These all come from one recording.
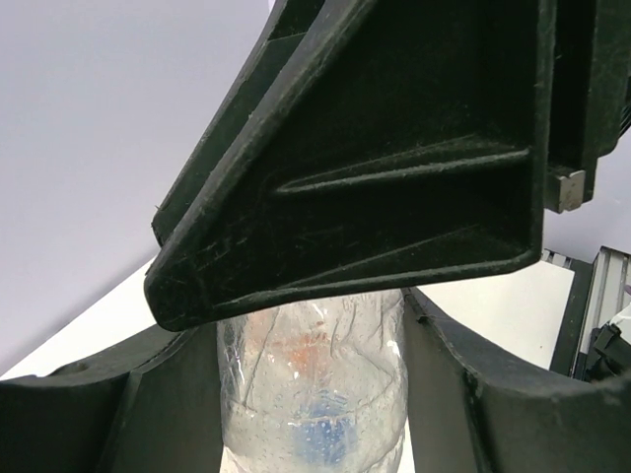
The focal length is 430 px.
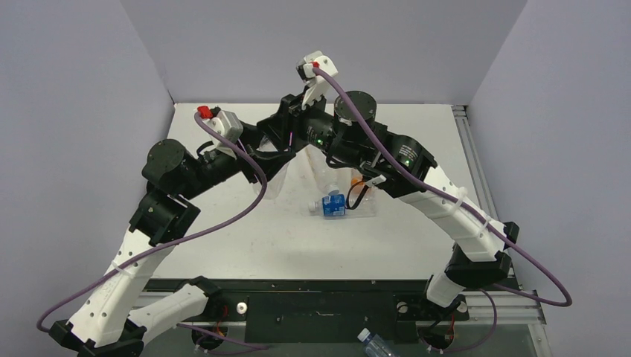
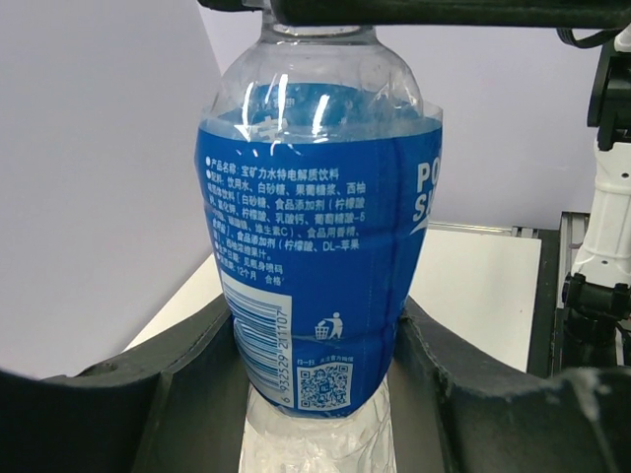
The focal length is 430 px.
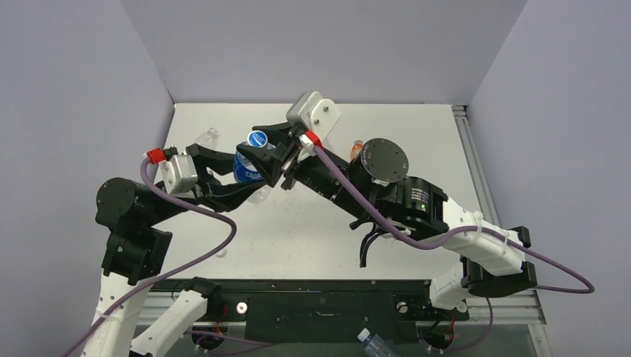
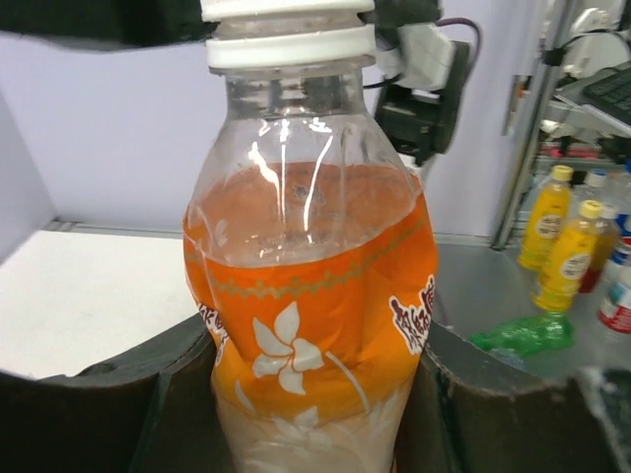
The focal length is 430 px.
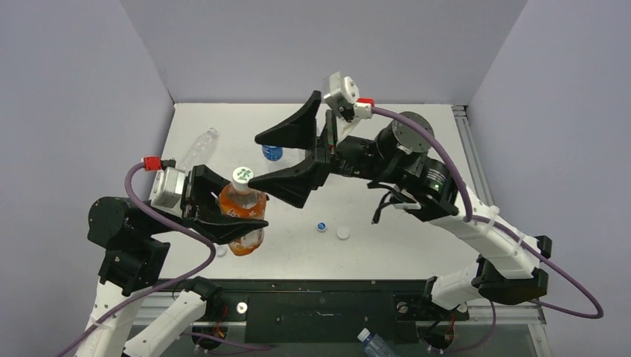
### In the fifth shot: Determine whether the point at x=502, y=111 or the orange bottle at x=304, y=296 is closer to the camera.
The orange bottle at x=304, y=296.

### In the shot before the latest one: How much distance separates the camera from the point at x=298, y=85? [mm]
Approx. 73 millimetres.

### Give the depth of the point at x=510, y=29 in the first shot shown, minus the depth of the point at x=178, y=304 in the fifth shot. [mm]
-727 millimetres.

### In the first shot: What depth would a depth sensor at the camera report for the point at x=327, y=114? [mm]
Approx. 77 millimetres.

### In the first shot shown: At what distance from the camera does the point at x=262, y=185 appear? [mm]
Approx. 80 millimetres.

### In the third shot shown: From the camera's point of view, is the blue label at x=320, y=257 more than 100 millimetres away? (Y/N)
N.

